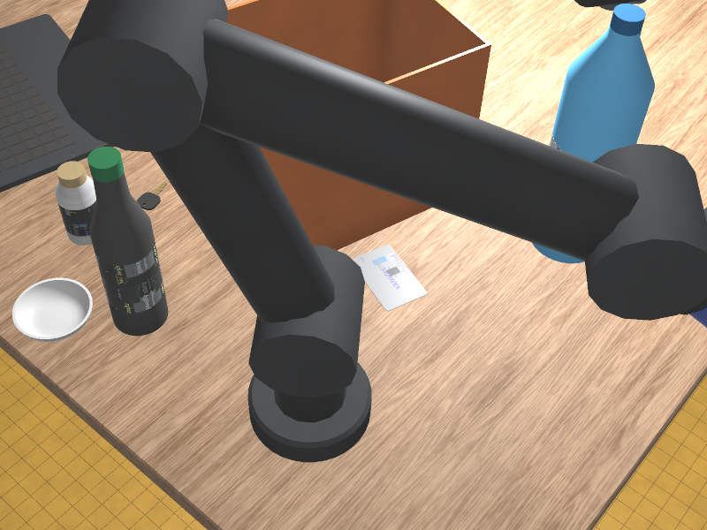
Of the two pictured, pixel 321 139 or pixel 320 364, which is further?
pixel 320 364

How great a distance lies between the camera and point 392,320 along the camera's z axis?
104.3cm

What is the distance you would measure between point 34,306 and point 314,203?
32.4 cm

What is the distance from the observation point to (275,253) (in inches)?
29.29

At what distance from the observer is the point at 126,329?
101.3 centimetres

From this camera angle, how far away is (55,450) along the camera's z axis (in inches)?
75.54

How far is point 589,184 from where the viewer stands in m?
0.690

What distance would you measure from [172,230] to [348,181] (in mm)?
231

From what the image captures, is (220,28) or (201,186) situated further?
(201,186)

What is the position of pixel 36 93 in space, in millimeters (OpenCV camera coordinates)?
(-420, -228, 1261)

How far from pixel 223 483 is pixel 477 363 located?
0.294 metres

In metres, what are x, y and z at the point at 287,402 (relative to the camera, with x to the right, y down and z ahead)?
(-0.062, 0.130, 0.899)

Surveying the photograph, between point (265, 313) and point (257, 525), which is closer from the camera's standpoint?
point (265, 313)

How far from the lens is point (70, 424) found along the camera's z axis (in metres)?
1.958

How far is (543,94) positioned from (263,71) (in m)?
0.759

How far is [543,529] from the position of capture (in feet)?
2.906

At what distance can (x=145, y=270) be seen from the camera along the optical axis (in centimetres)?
95.3
